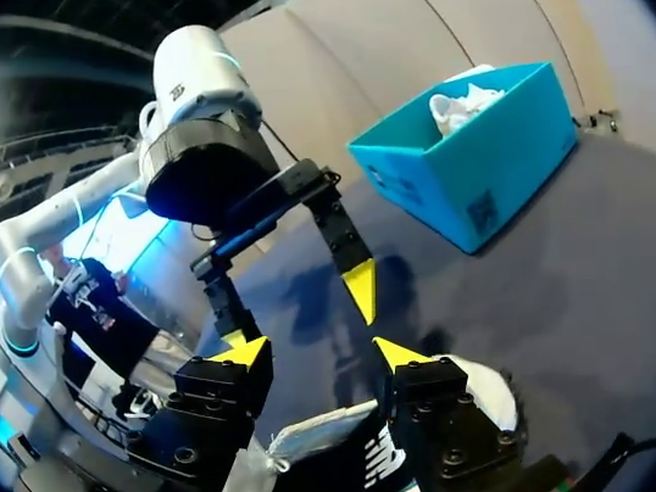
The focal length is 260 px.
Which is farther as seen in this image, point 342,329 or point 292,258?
point 292,258

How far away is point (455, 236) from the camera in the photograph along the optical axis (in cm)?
29.4

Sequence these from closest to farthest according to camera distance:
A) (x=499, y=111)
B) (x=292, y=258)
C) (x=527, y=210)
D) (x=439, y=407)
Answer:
1. (x=439, y=407)
2. (x=499, y=111)
3. (x=527, y=210)
4. (x=292, y=258)

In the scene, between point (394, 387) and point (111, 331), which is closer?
point (394, 387)

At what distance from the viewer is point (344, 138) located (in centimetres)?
154.4

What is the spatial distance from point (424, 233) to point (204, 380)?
0.368m

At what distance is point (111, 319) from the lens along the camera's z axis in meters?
0.960

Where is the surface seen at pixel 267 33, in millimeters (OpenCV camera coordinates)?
(-378, -1370, 1198)

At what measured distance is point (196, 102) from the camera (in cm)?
16.1

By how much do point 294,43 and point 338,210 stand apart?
172.2 centimetres

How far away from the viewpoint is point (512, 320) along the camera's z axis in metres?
0.185

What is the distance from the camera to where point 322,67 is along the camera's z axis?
1.378m

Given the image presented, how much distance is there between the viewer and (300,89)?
1.375 meters

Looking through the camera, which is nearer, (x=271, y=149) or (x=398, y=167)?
(x=398, y=167)

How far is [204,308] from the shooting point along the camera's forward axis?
2128 mm

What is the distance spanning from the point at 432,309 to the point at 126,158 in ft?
2.280

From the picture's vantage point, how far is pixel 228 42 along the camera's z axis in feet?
3.717

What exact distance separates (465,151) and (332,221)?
17.4cm

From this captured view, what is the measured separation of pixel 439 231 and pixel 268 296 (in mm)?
406

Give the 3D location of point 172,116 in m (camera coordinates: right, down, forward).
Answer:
(-0.126, -0.106, 0.162)

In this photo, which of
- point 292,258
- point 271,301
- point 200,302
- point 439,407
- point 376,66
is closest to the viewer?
point 439,407

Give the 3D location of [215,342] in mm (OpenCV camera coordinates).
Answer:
(-285, 247, 575)

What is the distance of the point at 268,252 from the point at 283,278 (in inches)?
10.58
